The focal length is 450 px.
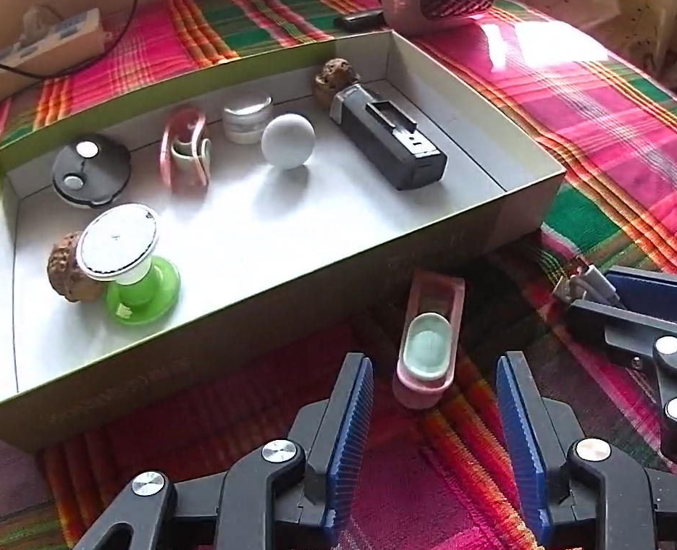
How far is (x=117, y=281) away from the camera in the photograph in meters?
0.151

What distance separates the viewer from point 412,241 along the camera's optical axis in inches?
5.62

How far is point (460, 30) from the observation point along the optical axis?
13.13 inches

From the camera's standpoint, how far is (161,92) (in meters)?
0.205

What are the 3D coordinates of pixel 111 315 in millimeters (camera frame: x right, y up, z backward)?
(-89, -16, -158)

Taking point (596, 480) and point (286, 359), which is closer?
point (596, 480)

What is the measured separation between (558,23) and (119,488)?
514mm

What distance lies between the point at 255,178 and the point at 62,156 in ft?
0.333

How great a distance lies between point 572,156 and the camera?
0.221m

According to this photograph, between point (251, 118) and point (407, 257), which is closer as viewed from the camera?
point (407, 257)

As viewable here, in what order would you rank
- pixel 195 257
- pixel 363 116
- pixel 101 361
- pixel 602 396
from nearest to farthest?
1. pixel 101 361
2. pixel 602 396
3. pixel 195 257
4. pixel 363 116

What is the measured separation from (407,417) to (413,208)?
95 millimetres

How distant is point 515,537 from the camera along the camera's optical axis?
11.3 cm

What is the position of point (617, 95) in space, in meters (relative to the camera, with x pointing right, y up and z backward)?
(0.212, 0.141, -0.278)

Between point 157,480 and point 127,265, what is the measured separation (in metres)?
0.081

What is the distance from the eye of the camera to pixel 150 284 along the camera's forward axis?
161mm

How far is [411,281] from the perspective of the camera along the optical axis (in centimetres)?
16.2

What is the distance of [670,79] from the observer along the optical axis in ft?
1.932

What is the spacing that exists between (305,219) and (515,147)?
0.327 feet

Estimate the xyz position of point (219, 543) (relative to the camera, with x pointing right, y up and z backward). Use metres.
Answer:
(-0.021, -0.043, -0.061)

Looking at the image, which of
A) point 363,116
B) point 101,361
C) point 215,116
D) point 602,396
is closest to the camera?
point 101,361

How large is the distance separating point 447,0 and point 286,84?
6.32 inches

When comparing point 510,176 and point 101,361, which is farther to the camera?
point 510,176
